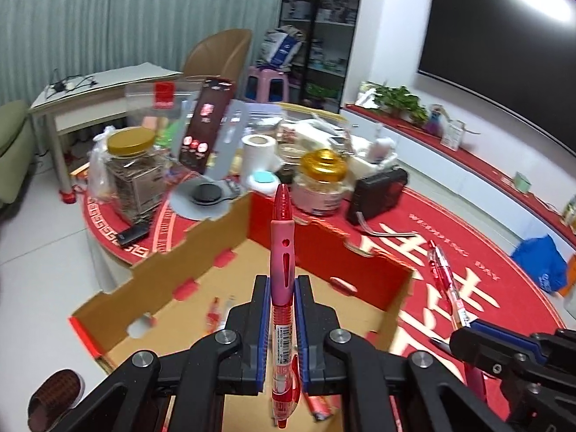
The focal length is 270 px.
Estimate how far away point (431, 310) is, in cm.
35.4
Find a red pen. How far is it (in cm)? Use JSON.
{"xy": [286, 381], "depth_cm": 12.5}
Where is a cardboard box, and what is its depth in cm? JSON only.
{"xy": [220, 258], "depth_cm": 38.4}
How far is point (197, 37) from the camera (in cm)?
183.9
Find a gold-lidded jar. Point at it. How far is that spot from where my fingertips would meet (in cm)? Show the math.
Where the fingertips would meet: at (280, 287), depth ≈ 13.1 cm
Gold-lidded jar: at (317, 192), depth ≈ 48.0 cm
Forward = object depth - fingertip depth = 48.0 - 13.1 = 34.9 cm
Right of the fingertips ≈ 6.7 cm
Down from the fingertips ≈ -7.7 cm
Straight-line distance = √(forward² + right² + down²) = √(34.9² + 6.7² + (-7.7)²) = 36.4 cm
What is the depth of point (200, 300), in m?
0.328
